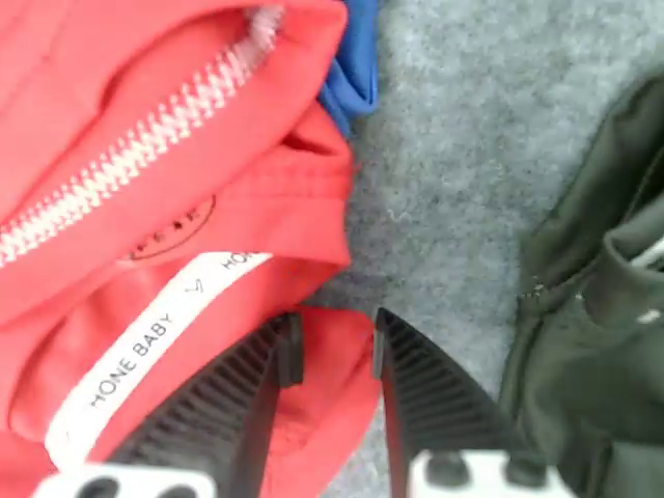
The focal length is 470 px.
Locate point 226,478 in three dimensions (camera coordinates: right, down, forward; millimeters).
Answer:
(-16, 37, 76)

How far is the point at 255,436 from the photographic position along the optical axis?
94 mm

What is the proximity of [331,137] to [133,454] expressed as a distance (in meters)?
0.073

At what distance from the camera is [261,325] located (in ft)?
0.403

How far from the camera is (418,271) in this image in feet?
0.423

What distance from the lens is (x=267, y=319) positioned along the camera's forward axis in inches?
4.94

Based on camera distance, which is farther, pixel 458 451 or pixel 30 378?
pixel 30 378

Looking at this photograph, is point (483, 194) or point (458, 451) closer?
point (458, 451)

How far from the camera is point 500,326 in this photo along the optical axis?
13.6 centimetres

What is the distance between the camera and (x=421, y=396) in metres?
0.094

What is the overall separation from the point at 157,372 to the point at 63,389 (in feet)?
0.091

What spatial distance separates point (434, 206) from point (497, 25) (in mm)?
44

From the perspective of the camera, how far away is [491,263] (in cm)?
12.8

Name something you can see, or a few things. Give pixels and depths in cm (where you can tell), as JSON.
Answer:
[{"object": "crumpled red shirt", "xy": [157, 156]}, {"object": "blue shirt", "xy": [358, 62], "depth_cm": 9.8}]

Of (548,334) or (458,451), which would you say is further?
(548,334)

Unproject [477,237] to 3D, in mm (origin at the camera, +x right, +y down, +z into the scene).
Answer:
(41, -2, 125)

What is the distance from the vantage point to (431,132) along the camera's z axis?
4.53 inches

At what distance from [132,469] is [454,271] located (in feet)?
0.295
